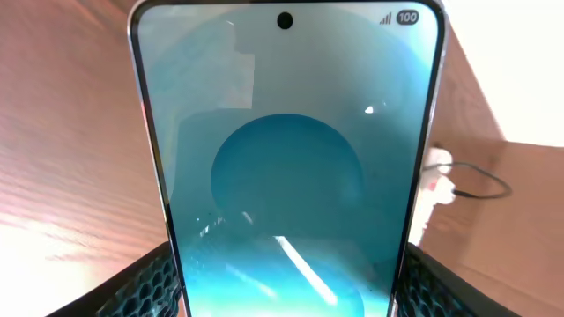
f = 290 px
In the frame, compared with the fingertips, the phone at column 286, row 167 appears higher.
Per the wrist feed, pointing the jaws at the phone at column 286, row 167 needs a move up.
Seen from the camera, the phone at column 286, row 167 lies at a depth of 0.074 meters.
